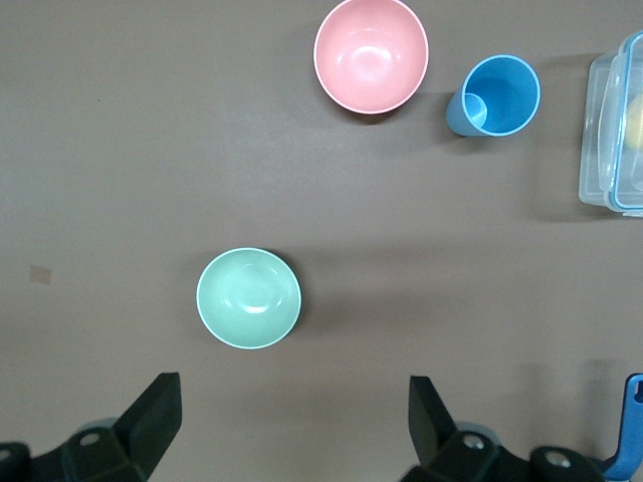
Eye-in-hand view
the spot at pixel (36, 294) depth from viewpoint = 559 millimetres
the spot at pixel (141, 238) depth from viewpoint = 545 millimetres
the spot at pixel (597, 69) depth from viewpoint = 493 millimetres
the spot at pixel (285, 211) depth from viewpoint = 537 millimetres
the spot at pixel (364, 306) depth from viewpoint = 553 millimetres
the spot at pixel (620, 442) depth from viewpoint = 486 millimetres
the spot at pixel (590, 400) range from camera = 565 millimetres
